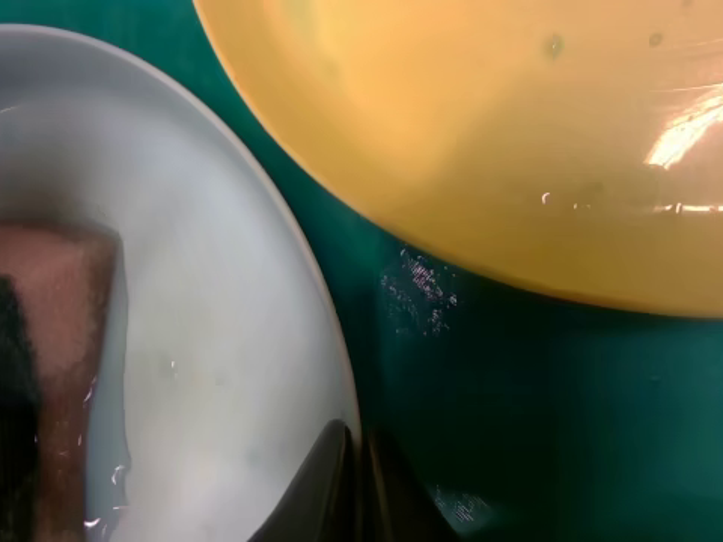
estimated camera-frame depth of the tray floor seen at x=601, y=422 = 10cm
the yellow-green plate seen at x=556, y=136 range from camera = 9cm
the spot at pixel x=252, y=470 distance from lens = 11cm
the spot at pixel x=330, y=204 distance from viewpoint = 11cm
